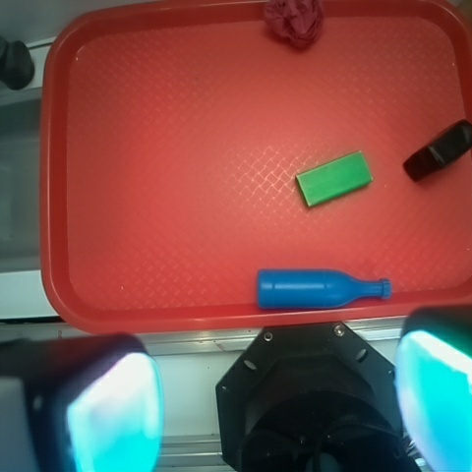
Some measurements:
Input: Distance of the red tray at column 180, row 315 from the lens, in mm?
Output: 269 mm.
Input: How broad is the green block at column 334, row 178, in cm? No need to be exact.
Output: 3 cm.
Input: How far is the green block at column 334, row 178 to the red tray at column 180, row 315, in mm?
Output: 176 mm.
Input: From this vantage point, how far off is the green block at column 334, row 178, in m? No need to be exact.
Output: 0.28 m.
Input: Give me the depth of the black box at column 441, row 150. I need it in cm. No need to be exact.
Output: 25 cm.
